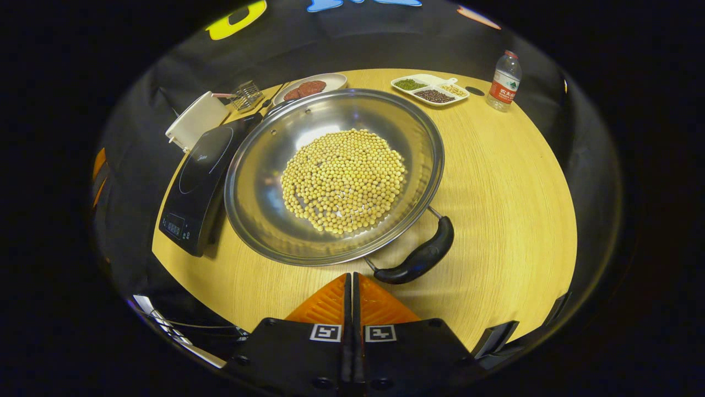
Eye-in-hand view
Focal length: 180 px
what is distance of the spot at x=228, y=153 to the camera Roughly 264 mm
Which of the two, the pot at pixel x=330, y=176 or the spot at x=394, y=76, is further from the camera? The spot at x=394, y=76
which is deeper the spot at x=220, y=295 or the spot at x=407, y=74 The spot at x=407, y=74
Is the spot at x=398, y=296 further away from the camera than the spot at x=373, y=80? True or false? False
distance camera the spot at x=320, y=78 Roughly 405 mm
